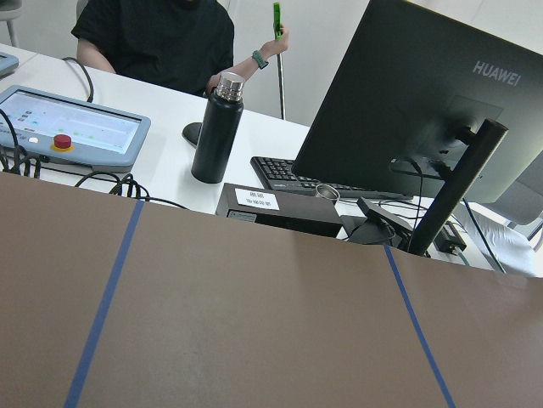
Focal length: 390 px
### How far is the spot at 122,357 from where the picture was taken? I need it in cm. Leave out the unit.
37.2

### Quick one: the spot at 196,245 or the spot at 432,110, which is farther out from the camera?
spot at 432,110

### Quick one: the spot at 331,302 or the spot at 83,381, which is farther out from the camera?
spot at 331,302

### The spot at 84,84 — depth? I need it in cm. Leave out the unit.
100.1

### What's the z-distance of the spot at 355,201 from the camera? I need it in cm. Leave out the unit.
96.5

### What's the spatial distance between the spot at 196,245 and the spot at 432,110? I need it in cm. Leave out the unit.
44.8

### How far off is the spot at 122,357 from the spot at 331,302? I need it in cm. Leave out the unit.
26.6

